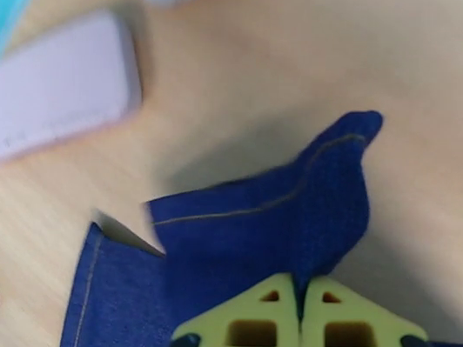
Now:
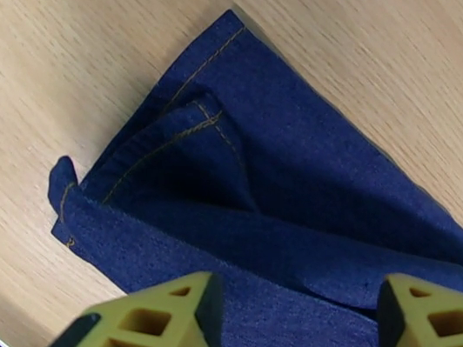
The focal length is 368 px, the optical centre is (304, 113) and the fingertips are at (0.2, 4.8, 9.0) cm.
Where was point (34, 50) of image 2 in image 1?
[32, 233]
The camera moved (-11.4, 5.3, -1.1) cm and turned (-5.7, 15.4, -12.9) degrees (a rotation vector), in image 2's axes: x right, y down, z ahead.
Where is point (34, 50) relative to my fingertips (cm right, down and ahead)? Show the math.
Match in image 1: (32, 233)
Lens distortion: too large to triangulate
Depth by eye ≈ 15.4 cm
Right of the camera ≈ -14.7 cm
Down from the camera ≈ -3.5 cm
From the fingertips = (right, down, depth) - fingertips = (-14.7, -3.5, 15.4) - (0.2, 4.8, 9.0) = (-14.9, -8.3, 6.4) cm
Between the fingers? no
